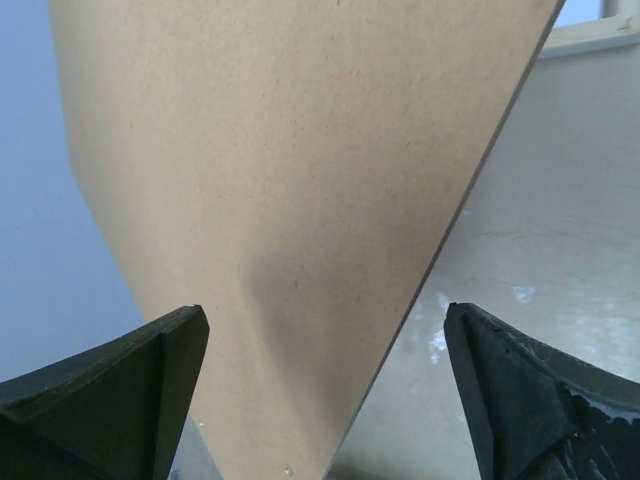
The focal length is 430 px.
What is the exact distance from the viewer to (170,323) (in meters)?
0.13

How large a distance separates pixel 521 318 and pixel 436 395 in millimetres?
114

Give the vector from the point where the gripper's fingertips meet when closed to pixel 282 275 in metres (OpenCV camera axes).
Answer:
(-0.016, -0.014, 0.007)

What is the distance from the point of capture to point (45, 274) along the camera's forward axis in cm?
57.3

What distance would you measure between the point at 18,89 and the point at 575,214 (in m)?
0.64

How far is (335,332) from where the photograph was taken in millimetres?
138

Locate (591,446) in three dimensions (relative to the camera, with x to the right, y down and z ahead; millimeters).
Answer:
(45, 34, 68)

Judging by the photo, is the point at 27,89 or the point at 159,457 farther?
the point at 27,89

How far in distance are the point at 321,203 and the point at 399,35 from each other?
52 mm

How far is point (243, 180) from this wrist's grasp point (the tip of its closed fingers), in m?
0.06

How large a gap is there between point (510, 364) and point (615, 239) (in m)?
0.27

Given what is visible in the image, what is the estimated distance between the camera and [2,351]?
533 mm

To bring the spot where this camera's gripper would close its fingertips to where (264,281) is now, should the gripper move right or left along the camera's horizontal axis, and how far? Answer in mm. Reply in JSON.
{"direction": "left", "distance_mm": 24}

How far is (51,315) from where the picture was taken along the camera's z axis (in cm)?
57.6

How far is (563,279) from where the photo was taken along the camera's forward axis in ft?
1.08

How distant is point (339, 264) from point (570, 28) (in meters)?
0.31

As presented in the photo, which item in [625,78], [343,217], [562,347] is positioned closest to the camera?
[343,217]

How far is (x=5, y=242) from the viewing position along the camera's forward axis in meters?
0.54

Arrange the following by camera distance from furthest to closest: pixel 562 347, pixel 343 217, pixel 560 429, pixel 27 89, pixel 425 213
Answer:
pixel 27 89, pixel 562 347, pixel 343 217, pixel 425 213, pixel 560 429

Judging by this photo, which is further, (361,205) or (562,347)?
(562,347)

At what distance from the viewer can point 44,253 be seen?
0.57m

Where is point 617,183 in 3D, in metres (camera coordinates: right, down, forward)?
(0.222, -0.042, 0.303)

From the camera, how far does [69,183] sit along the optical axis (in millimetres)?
600

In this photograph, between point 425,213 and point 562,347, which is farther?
point 562,347

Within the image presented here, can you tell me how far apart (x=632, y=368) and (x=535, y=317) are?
0.250 ft

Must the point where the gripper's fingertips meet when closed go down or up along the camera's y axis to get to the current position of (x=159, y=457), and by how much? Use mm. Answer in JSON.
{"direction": "down", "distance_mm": 33}

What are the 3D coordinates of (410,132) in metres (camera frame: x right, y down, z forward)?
(0.021, -0.025, 0.099)
